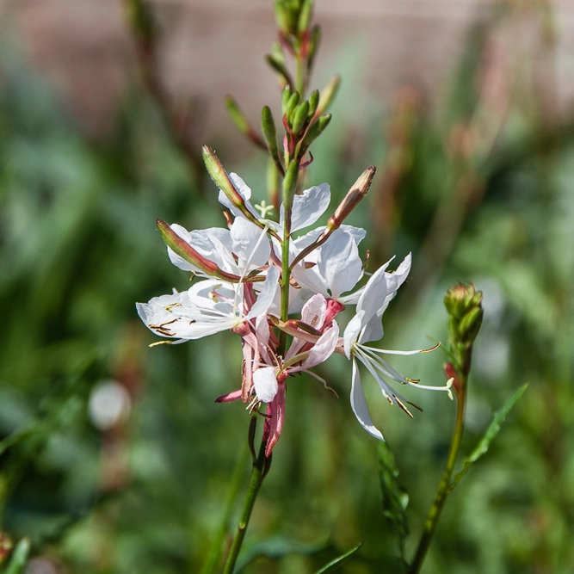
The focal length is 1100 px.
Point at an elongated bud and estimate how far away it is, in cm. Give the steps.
Location: (340, 212)
Edges: (292, 268), (376, 169)
Size in pixels = √((376 - 292)² + (268 - 169)²) = 130 px
True size ≈ 2.1 cm
Depth = focal length · true size / size in pixels = 1100 · 2.1 / 130 = 17.8 cm
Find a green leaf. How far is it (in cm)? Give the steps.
Location: (489, 434)
Edges: (450, 490), (525, 383)
Size in pixels = √((525 - 450)² + (490 - 383)²) = 131 px
True size ≈ 2.2 cm
Depth = focal length · true size / size in pixels = 1100 · 2.2 / 131 = 18.5 cm
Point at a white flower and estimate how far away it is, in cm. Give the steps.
Location: (373, 331)
Edges: (373, 435), (382, 266)
Size in pixels = √((382 - 373)² + (435 - 266)²) = 169 px
True size ≈ 2.7 cm
Depth = focal length · true size / size in pixels = 1100 · 2.7 / 169 = 17.6 cm
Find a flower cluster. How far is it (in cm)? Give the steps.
Location: (258, 297)
Edges: (157, 225), (447, 387)
Size in pixels = √((447 - 157)² + (387 - 225)²) = 332 px
True size ≈ 5.4 cm
Depth = focal length · true size / size in pixels = 1100 · 5.4 / 332 = 17.9 cm
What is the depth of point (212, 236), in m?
0.18
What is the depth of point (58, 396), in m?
0.24
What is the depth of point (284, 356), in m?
0.18
